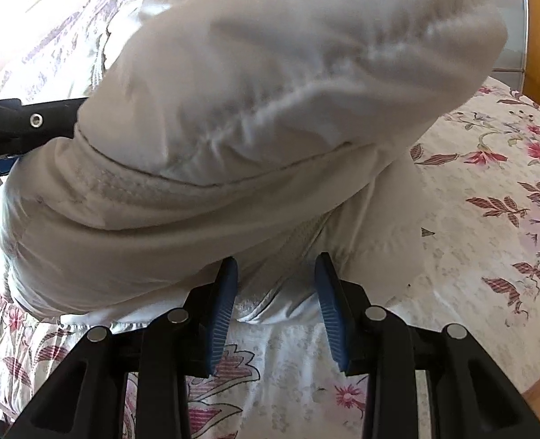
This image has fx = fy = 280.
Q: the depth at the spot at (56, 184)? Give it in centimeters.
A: 6.5 centimetres.
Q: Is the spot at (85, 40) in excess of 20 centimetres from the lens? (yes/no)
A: Yes.
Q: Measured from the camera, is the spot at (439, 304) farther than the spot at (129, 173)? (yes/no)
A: Yes.
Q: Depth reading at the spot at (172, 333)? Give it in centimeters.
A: 7.1 centimetres.
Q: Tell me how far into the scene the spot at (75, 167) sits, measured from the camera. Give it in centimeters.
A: 6.4 centimetres.
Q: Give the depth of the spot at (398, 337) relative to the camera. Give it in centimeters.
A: 6.7 centimetres.
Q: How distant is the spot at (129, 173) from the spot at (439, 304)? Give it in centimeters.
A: 15.3 centimetres.
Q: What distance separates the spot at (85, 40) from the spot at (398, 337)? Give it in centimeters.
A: 67.8 centimetres.
